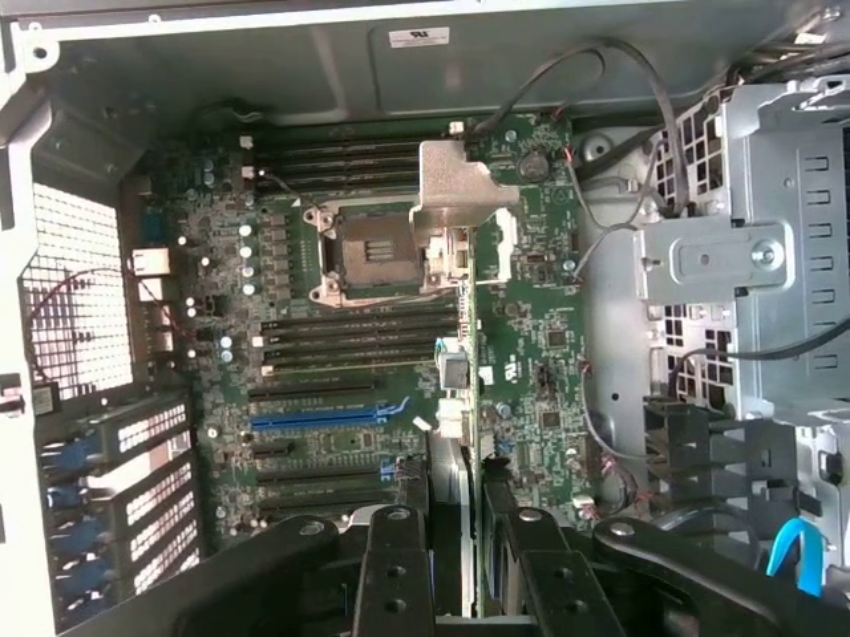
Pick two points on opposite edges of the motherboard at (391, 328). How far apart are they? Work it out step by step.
Real size ≈ 30.2 cm
Edges: (151, 344), (581, 316)
Size in the image = sqrt((581 - 151)^2 + (344 - 316)^2) = 431 px
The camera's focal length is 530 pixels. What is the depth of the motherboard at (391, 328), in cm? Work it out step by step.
Depth = focal length * real size / size in the image = 530 * 30.2 / 431 = 37.1 cm
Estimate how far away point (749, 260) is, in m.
0.297
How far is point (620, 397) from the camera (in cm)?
39.5
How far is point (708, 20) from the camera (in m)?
0.264
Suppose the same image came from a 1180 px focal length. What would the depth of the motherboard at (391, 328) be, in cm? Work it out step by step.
Depth = focal length * real size / size in the image = 1180 * 30.2 / 431 = 82.7 cm
